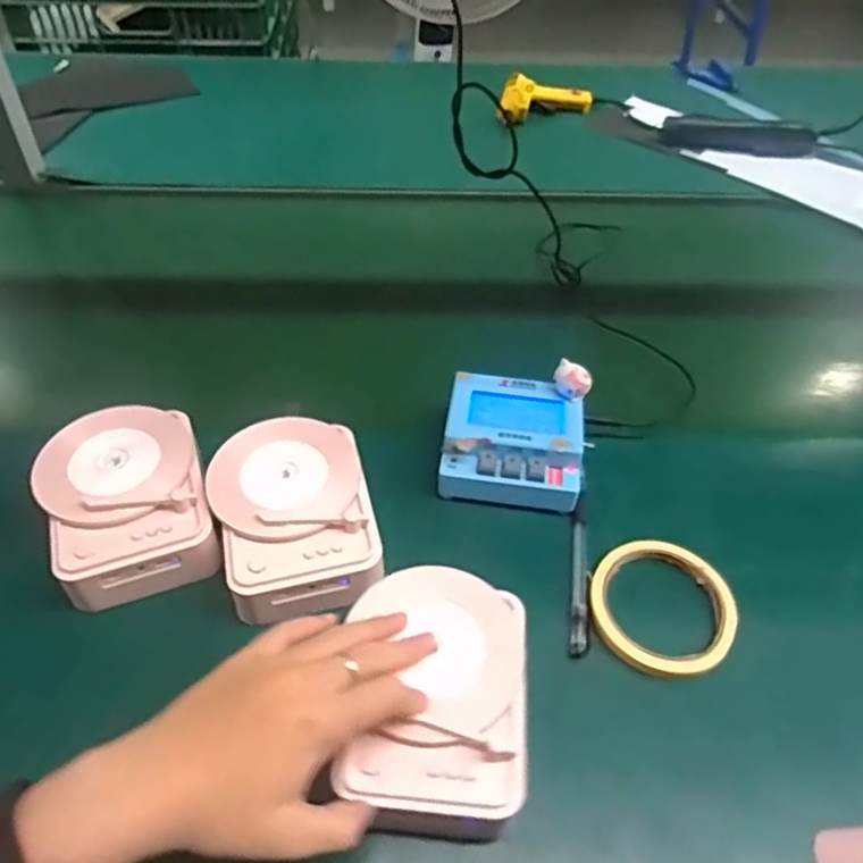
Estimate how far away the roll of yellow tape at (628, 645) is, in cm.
46.4
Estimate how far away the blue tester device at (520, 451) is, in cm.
53.5
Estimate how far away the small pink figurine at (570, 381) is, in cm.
53.7
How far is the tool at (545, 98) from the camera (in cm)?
100.1
